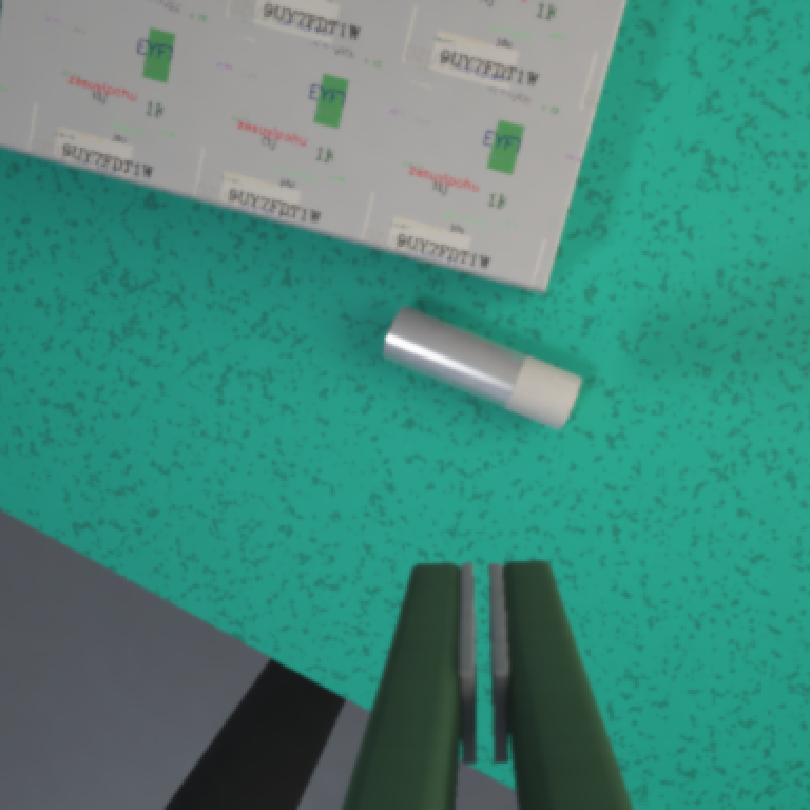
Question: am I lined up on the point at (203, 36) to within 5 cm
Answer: No.

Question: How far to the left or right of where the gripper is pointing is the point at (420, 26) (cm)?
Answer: From here, 1.5 cm to the left.

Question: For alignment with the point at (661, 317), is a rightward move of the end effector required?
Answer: Yes.

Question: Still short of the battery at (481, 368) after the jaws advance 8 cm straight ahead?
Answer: Yes.

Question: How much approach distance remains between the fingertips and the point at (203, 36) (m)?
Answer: Approximately 0.114 m.

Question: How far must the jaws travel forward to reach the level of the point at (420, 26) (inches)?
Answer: Roughly 4.3 in ahead of the tips.

